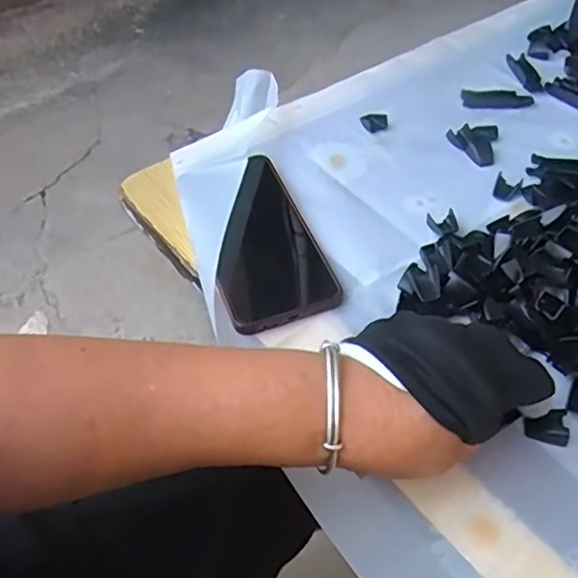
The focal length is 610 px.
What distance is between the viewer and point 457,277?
0.404 metres

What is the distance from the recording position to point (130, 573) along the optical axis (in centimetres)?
36.9

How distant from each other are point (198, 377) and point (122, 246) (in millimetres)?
837

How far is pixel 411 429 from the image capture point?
287 mm

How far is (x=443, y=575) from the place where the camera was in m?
0.310

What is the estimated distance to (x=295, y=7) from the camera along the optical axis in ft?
5.015

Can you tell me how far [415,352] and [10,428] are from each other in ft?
0.615

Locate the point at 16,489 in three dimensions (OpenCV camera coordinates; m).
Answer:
(-0.122, 0.090, 0.275)

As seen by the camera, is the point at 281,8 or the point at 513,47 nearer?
the point at 513,47

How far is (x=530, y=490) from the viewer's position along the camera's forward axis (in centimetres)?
33.2

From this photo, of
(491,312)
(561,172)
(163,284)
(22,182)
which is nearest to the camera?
(491,312)

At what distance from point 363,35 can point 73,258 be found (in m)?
0.882

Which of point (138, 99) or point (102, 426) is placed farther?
point (138, 99)

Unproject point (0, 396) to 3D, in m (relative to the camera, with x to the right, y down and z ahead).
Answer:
(-0.124, 0.046, 0.263)

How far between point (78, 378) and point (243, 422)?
3.05 inches

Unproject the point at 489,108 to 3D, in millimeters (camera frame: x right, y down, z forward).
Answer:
(183, -165, 559)

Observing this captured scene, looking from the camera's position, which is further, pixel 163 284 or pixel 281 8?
pixel 281 8

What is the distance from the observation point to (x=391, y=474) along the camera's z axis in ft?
0.991

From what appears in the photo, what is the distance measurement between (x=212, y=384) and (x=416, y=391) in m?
0.096

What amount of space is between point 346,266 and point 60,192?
887 mm

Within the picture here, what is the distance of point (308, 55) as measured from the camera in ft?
4.621

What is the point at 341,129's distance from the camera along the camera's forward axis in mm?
535

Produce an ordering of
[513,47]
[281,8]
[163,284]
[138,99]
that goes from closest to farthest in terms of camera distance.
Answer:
1. [513,47]
2. [163,284]
3. [138,99]
4. [281,8]
